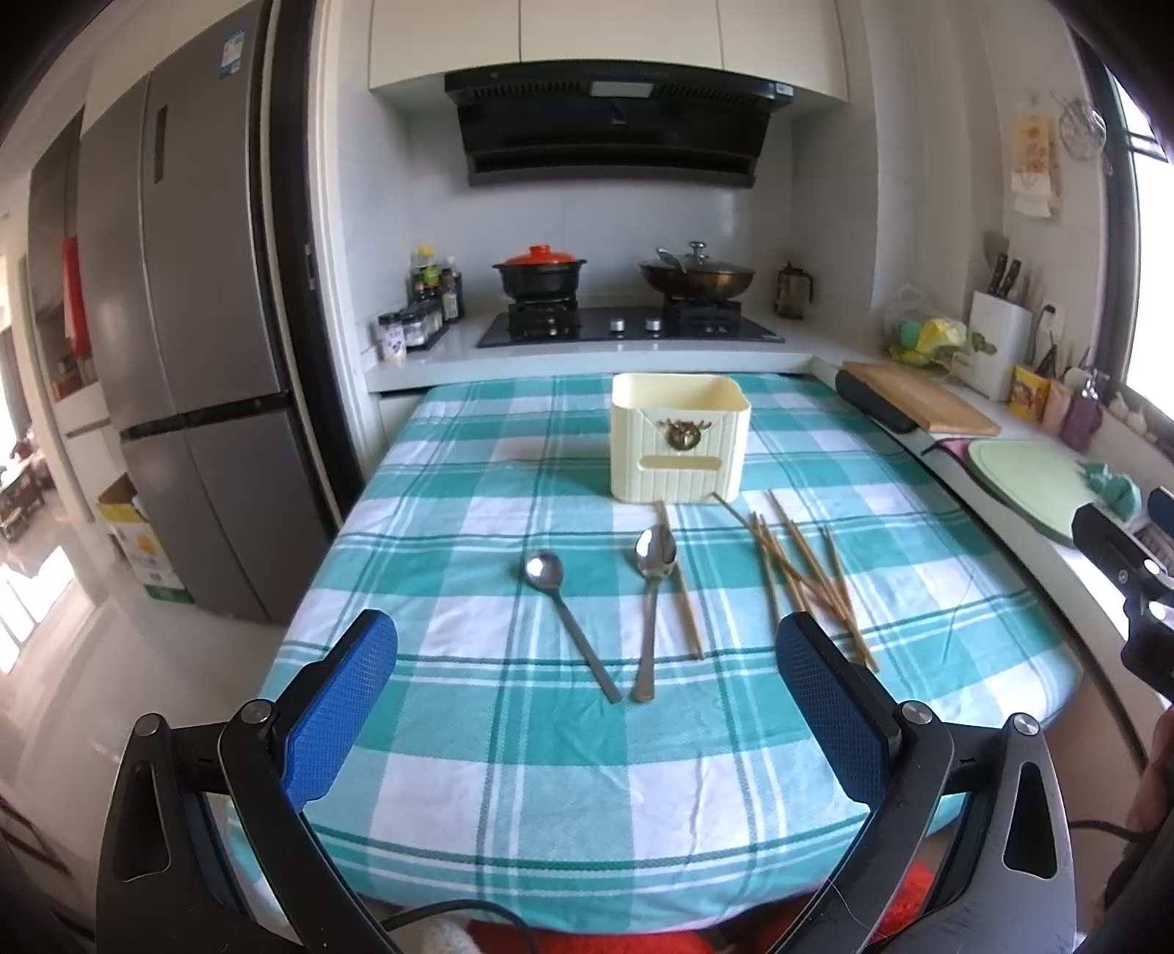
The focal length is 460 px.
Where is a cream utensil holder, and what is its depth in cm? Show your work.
Location: (679, 428)
Edges: (610, 438), (746, 438)
Apparent span = 746 − 610 = 136 px
Real span ≈ 15.7 cm
Depth = focal length × real span ÷ apparent span = 460 × 15.7 ÷ 136 = 53.1 cm
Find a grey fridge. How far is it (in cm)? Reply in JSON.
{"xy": [242, 475], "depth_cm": 94.8}
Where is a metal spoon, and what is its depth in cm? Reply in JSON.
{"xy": [654, 548], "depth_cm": 45.7}
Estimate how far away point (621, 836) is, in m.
0.228
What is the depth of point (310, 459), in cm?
94.0
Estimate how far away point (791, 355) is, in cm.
93.6
